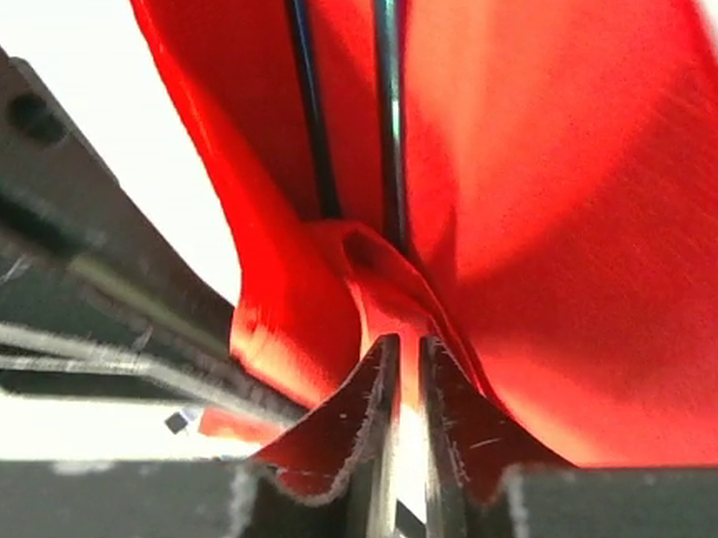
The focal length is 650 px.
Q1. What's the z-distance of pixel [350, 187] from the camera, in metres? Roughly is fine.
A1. 0.15 metres.

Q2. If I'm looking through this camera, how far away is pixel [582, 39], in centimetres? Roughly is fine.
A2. 8 centimetres.

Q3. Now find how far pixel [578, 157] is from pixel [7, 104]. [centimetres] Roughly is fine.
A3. 9 centimetres.

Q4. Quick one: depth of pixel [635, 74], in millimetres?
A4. 77 millimetres.

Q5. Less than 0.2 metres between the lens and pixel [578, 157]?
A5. Yes.

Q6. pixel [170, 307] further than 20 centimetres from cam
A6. No.

